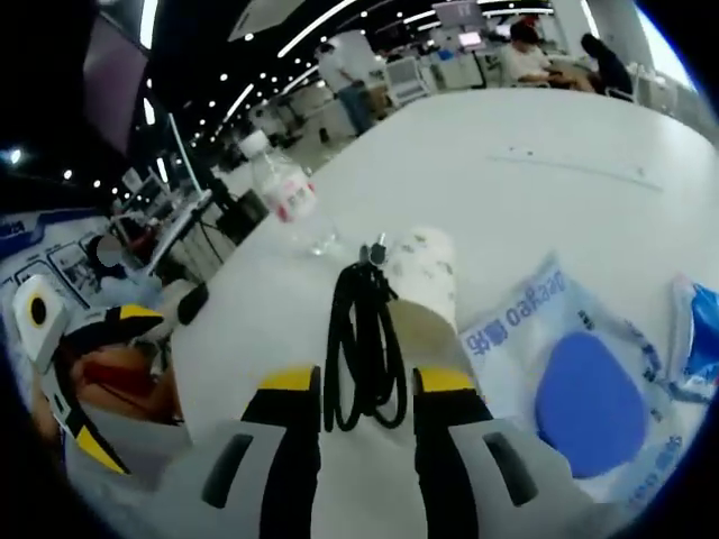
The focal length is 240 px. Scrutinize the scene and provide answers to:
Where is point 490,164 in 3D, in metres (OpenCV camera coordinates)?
(0.180, -0.144, 0.285)

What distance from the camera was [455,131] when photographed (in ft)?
1.36

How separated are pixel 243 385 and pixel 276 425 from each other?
0.668ft

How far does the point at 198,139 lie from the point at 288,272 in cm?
553.5

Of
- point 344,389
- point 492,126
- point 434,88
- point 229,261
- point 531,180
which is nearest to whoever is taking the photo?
point 344,389

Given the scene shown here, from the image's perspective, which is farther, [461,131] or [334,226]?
[461,131]

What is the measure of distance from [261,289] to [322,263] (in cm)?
11.0

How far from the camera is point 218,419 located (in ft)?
0.63

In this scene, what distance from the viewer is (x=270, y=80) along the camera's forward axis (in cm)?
367.9

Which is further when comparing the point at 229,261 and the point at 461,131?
the point at 229,261

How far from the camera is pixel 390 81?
1.99 m

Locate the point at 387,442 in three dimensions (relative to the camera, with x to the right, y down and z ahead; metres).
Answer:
(0.015, 0.120, 0.127)

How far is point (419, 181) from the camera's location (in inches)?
13.09

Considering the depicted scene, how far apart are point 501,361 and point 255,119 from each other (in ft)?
18.67

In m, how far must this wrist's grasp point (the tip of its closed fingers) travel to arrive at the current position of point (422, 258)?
0.07

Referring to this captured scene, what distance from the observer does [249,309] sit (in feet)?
1.00

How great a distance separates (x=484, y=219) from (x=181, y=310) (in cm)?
53.9

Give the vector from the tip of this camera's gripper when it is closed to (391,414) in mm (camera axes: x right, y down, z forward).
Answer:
(7, 48, 13)

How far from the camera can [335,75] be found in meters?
2.46

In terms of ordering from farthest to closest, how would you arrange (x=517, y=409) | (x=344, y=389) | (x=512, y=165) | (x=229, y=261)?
(x=229, y=261) → (x=512, y=165) → (x=344, y=389) → (x=517, y=409)

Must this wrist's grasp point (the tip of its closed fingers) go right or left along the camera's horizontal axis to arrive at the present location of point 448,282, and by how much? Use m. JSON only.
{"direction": "right", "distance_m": 0.042}

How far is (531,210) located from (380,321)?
206 millimetres

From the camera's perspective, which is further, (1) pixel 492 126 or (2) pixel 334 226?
(1) pixel 492 126

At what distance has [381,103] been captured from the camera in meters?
2.76

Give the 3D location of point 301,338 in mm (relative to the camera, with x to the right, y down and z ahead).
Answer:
(-63, 74, 227)

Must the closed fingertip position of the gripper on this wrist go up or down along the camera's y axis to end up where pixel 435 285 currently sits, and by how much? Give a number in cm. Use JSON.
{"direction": "up", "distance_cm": 4.3}

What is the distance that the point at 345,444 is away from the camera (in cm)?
13.7
